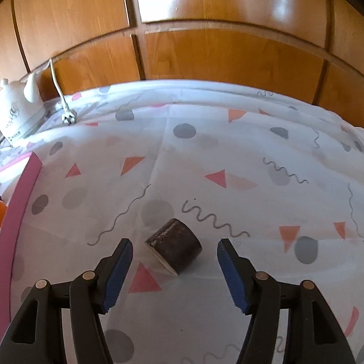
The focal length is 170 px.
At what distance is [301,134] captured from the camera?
0.675 ft

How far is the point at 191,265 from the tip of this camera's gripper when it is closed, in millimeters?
24

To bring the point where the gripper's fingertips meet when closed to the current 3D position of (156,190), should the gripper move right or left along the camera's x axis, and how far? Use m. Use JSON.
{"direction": "left", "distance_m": 0.022}

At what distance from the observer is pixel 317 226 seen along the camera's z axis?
0.453ft

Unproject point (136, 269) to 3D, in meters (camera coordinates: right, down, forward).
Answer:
(-0.037, 0.071, 0.125)

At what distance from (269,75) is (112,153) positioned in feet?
1.07

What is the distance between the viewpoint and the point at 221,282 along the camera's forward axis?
11.6 cm

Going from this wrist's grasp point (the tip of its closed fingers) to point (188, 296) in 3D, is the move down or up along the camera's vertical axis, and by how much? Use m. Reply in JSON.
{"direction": "down", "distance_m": 0.040}

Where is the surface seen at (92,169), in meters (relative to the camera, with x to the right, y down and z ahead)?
(-0.114, -0.017, 0.197)

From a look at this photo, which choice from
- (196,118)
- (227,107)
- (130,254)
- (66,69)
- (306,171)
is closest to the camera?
(130,254)

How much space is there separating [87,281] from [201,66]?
14.51 inches

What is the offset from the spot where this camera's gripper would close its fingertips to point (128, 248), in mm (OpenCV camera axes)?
(-30, -4, -25)

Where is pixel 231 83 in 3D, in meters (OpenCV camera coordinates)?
(0.100, -0.199, 0.298)

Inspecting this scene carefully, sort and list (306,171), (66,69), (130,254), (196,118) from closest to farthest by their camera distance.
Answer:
(130,254) < (306,171) < (196,118) < (66,69)

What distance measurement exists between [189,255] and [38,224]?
0.18 meters

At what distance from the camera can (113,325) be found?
9.1 centimetres

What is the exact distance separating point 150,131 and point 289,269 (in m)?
0.23

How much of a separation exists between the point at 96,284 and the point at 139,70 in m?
0.39

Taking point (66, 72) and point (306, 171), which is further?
point (66, 72)

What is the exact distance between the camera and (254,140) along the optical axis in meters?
0.21

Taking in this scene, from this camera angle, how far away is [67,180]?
188 mm

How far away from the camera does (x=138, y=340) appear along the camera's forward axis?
8.5cm

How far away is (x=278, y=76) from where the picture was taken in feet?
0.85

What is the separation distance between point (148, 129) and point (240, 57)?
0.767ft

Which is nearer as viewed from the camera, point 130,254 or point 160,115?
point 130,254

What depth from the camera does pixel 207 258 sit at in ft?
0.43

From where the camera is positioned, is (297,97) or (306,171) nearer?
(306,171)
